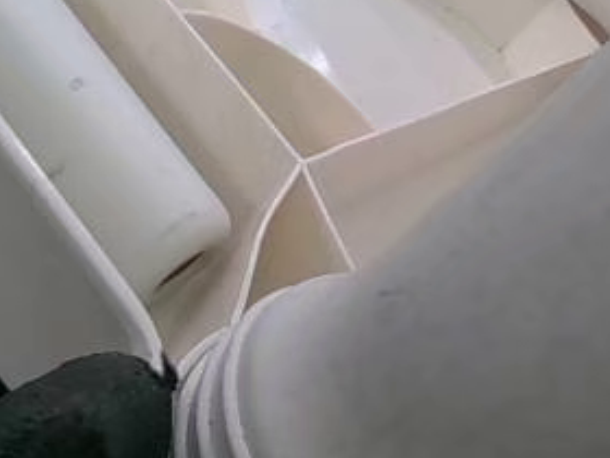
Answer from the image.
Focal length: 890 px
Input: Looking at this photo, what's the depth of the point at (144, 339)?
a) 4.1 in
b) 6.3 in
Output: a)
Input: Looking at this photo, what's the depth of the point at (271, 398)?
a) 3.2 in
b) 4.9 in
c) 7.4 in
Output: a)
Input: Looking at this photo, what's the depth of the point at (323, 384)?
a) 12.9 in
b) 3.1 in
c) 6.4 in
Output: b)
